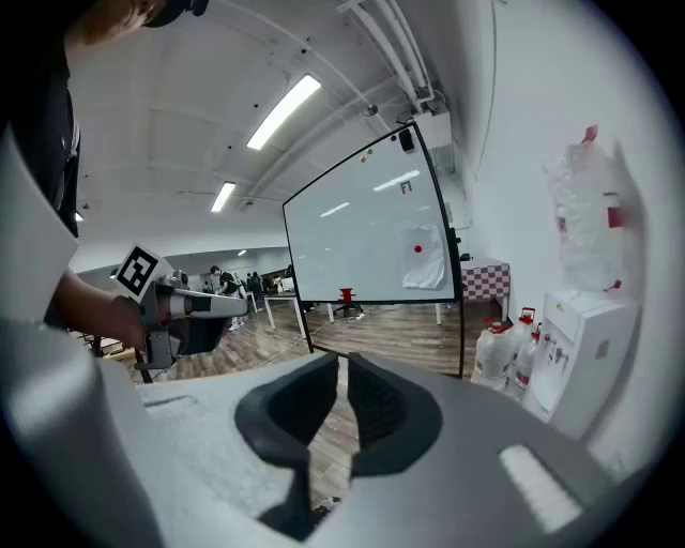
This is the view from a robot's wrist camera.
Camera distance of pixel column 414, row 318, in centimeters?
249.2
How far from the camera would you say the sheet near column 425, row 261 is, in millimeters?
708
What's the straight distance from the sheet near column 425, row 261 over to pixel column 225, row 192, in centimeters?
346.1
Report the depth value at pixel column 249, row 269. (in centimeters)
472.2
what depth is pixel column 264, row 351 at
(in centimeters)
222.9
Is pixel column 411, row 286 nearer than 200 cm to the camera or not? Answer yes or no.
Yes.
